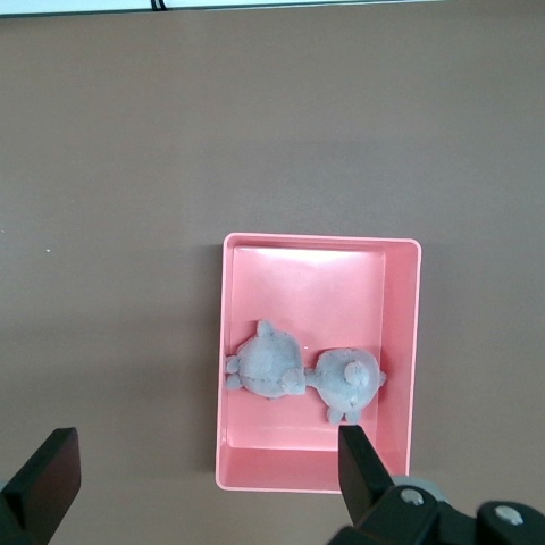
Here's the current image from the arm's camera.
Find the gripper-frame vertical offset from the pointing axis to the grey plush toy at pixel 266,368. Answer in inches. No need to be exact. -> 4 in down
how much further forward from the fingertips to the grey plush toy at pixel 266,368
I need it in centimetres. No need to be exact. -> ~40 cm
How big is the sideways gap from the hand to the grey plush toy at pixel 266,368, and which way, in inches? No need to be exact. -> 2 in right
